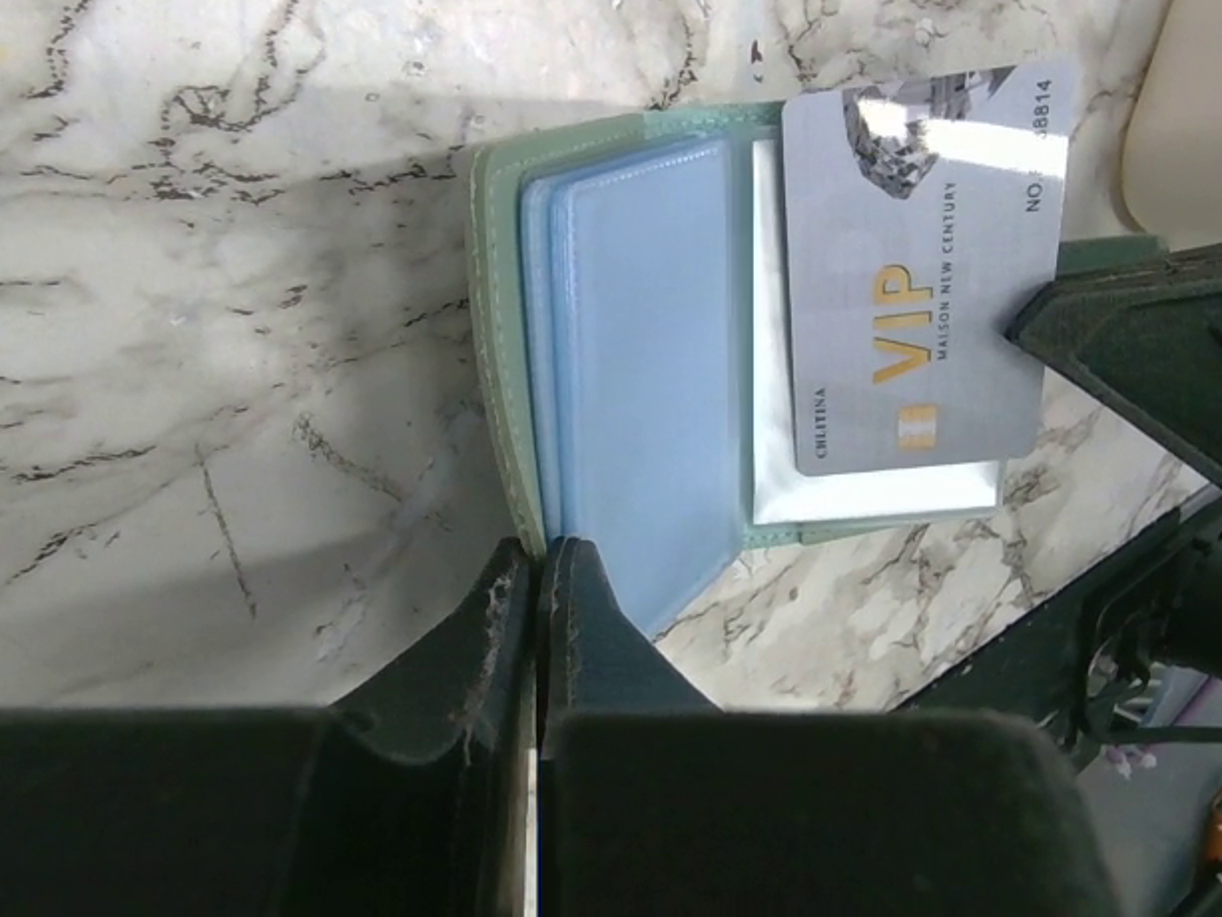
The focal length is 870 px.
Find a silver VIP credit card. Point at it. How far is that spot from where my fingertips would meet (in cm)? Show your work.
Where the fingertips would meet: at (548, 558), depth ≈ 14.9 cm
Silver VIP credit card: at (925, 160), depth ≈ 16.6 cm
Ahead = object depth − fingertip depth = 16.6 − 14.9 = 1.7 cm
Right of the fingertips ≈ 7.2 cm
Down from the fingertips ≈ -7.5 cm
Straight-line distance = √(ahead² + right² + down²) = √(1.7² + 7.2² + (-7.5)²) = 10.5 cm
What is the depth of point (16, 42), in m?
0.105
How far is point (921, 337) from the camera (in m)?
0.181
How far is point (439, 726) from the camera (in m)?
0.072
